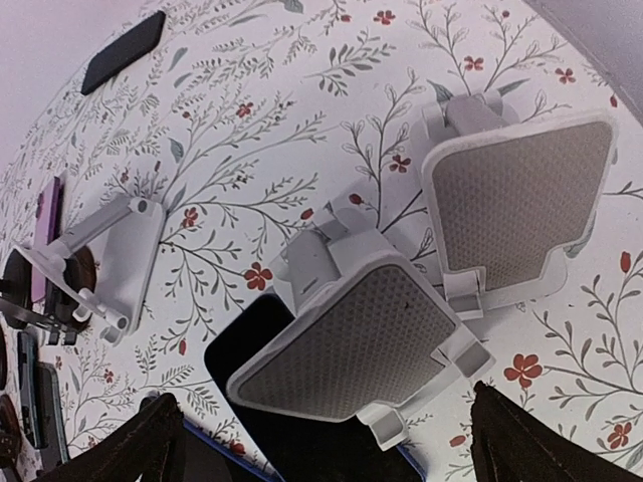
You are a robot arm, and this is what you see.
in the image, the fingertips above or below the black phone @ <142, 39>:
below
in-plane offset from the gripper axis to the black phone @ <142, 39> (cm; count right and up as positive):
-22, 17
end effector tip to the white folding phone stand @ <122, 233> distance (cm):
24
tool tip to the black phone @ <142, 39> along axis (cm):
33
